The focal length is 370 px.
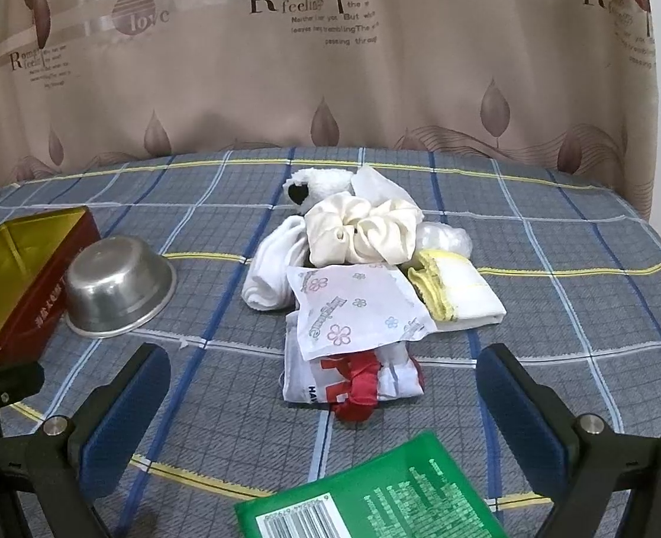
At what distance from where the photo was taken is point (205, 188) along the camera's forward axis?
1.598 ft

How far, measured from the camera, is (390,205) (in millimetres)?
305

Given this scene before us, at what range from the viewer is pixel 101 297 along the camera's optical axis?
0.27m

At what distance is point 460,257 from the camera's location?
306mm

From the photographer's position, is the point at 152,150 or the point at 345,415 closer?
the point at 345,415

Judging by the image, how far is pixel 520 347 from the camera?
0.26 meters

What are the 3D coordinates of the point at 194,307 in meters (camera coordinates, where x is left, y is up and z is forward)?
(0.119, -0.035, 0.305)

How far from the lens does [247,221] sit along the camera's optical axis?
1.362 feet

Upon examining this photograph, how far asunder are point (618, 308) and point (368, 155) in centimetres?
39.4

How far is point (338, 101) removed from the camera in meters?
0.49

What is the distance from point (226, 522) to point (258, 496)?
0.084 feet

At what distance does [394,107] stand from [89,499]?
1.787 ft

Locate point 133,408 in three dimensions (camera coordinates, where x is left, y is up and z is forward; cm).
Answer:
(5.2, -3.8, 8.2)

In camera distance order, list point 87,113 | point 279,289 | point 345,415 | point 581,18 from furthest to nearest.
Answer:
point 87,113
point 581,18
point 279,289
point 345,415

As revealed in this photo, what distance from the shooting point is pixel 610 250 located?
341 millimetres

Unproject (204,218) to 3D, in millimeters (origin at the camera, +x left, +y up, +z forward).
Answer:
(154, 60, 422)

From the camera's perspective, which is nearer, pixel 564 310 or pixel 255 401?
pixel 255 401

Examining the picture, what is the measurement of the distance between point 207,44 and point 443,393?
0.54 m

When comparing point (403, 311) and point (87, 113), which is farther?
point (87, 113)

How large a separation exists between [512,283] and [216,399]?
0.902 feet

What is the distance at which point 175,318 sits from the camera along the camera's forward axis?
0.960ft

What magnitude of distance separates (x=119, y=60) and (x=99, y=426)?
0.61 meters

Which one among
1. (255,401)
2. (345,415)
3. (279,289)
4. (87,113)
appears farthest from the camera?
(87,113)
